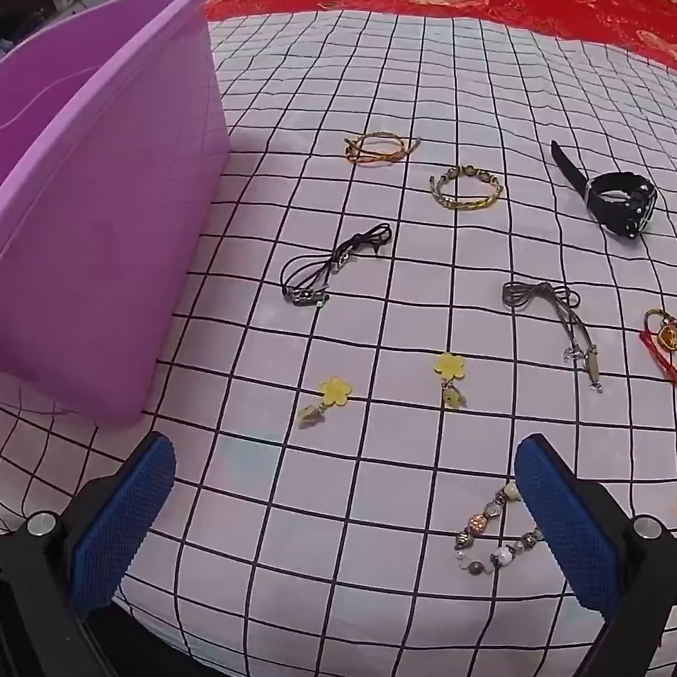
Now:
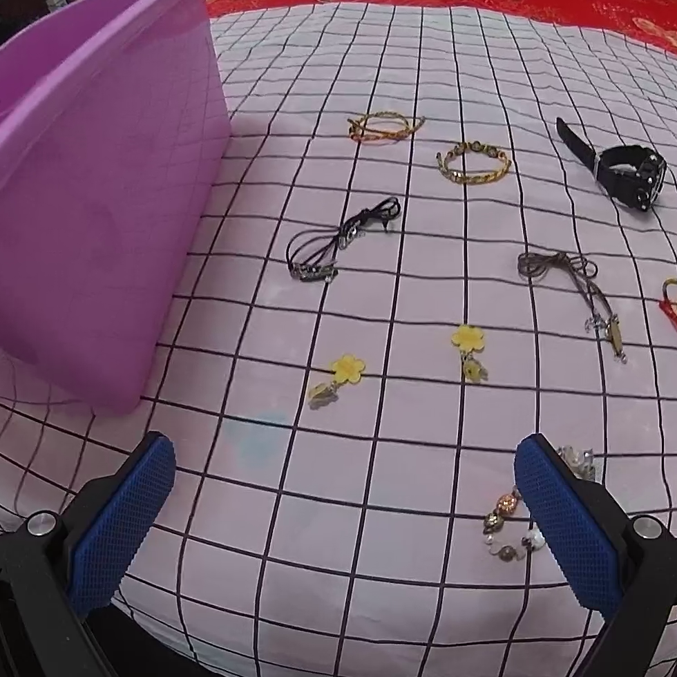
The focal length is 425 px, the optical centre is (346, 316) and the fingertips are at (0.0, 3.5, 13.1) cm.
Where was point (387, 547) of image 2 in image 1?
[366, 558]
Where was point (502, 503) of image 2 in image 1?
[473, 522]
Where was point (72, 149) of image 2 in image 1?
[82, 174]
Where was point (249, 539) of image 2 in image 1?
[240, 547]
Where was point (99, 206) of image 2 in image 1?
[104, 227]
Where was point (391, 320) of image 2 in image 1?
[378, 346]
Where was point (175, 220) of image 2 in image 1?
[175, 238]
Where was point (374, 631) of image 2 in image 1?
[353, 633]
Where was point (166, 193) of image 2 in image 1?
[167, 211]
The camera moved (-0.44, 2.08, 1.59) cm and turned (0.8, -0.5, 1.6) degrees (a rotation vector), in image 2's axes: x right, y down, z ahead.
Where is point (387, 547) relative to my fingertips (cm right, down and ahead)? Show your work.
Same point in image 1: (366, 558)
Lens distortion: too large to triangulate
Depth by eye ≈ 20.0 cm
Right of the camera ≈ 2.2 cm
Down from the camera ≈ 12.2 cm
From the fingertips = (right, down, depth) - fingertips = (2.2, 12.2, 20.0) - (0.0, 3.5, 13.1) = (2.2, 8.7, 6.9) cm
Between the fingers? no
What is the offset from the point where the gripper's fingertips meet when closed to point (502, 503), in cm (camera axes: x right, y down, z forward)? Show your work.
Same point in image 1: (473, 522)
Lens distortion: too large to triangulate
Depth by eye ≈ 20.4 cm
Right of the camera ≈ 8.5 cm
Down from the camera ≈ 10.1 cm
From the fingertips = (right, down, depth) - fingertips = (8.5, 10.1, 20.4) - (0.0, 3.5, 13.1) = (8.5, 6.6, 7.3) cm
Between the fingers? no
